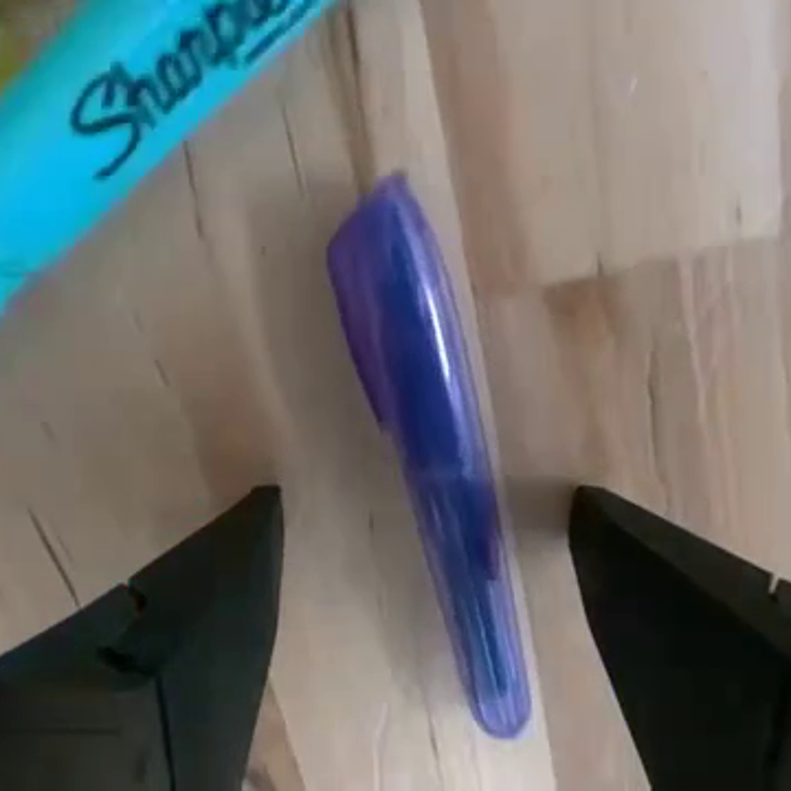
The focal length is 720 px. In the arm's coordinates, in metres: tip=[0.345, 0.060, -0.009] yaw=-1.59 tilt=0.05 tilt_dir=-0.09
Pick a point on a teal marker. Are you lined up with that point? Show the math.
Teal marker: pixel (148, 62)
Going straight down, the gripper lands at: (436, 518)
Error right in the picture: about -0.034 m
Error up in the picture: about 0.061 m
Picture right, in the arm's axes = (cos(yaw), sin(yaw)) = (cos(-1.59), sin(-1.59)) = (-0.019, -1.000)
Picture up, in the arm's axes = (-sin(yaw), cos(yaw)) = (1.000, -0.019)
Move = error right * picture right + error up * picture up = -0.034 * (-0.019, -1.000) + 0.061 * (1.000, -0.019) = (0.062, 0.033) m
Target = tip + move = (0.345, 0.060) + (0.062, 0.033) = (0.407, 0.093) m
Length of the move = sqrt(0.062^2 + 0.033^2) = 0.070 m
Lined up (within 0.02 m)? 0.070 >= 0.02, so no
